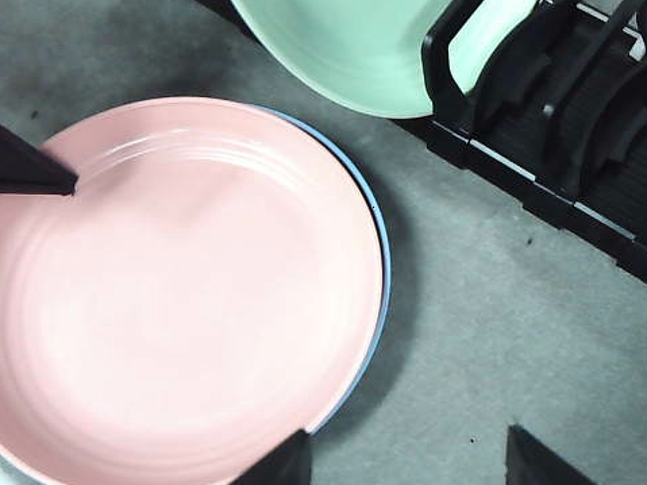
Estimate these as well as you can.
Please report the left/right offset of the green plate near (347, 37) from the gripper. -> Left: 1.1 inches.
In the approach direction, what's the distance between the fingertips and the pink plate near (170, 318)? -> 7.4 inches.
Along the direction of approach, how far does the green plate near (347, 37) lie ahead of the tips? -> 8.8 inches.
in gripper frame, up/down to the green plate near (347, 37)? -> Up: 3.3 inches.
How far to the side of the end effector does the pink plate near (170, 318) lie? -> Left: 4.8 inches.
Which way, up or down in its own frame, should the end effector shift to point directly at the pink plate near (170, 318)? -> Down.
